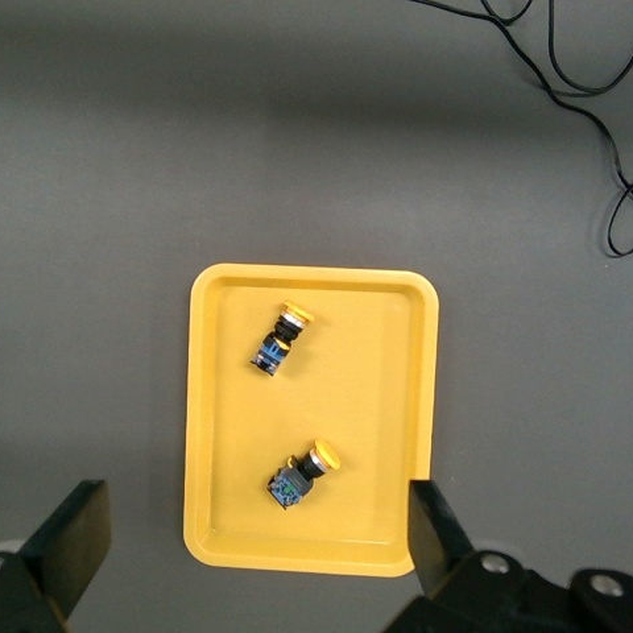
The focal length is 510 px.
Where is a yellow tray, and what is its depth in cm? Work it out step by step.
Pixel: (352, 385)
Edges: (302, 569), (316, 268)
Size in the image = sqrt((316 - 302)^2 + (569 - 268)^2) = 301 px
Physical size ≈ 33.3 cm
Distance = focal length * physical size / size in the image = 510 * 33.3 / 301 = 56.4 cm
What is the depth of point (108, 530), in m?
0.154
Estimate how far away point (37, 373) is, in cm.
59.7
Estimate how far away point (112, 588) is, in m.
0.602
